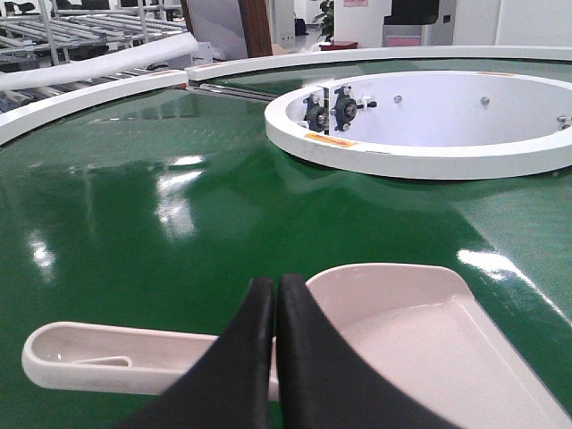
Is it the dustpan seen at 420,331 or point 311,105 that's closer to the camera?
the dustpan seen at 420,331

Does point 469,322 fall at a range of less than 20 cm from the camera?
no

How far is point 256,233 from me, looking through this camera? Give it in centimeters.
about 47.6 cm

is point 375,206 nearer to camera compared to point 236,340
no

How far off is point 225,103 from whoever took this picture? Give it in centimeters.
about 106.6 cm

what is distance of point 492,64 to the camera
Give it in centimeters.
about 135.9 cm

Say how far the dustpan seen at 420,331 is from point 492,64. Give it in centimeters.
about 127.7 cm

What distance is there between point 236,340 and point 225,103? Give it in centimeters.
about 102.2 cm

